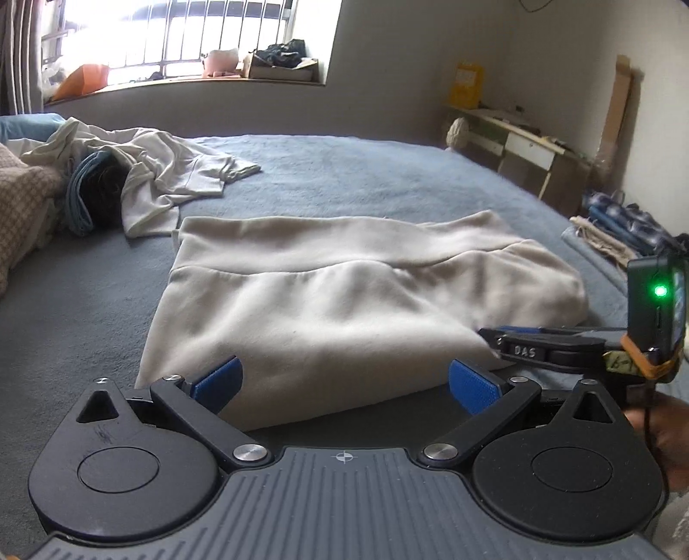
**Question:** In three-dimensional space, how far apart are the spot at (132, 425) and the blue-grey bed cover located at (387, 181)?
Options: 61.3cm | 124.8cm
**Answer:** 61.3cm

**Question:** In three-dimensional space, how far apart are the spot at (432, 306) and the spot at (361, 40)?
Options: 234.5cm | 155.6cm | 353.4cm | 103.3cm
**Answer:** 155.6cm

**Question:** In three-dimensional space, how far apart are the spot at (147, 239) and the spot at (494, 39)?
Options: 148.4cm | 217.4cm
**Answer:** 217.4cm

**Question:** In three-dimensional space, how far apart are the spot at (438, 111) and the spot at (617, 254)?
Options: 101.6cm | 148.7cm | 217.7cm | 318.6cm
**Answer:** 148.7cm

